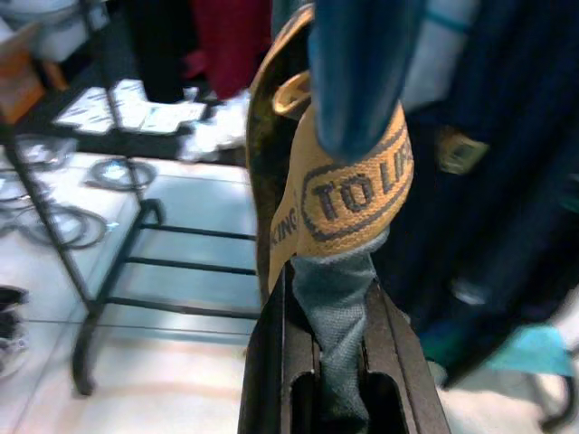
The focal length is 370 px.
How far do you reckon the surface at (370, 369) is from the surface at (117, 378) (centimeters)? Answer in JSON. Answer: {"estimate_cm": 83.1}
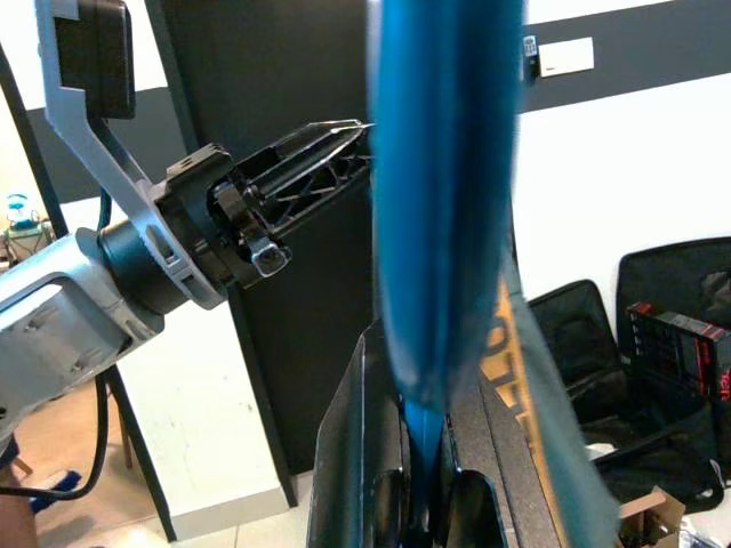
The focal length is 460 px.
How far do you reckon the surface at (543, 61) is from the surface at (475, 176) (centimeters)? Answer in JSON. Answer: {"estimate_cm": 123.2}
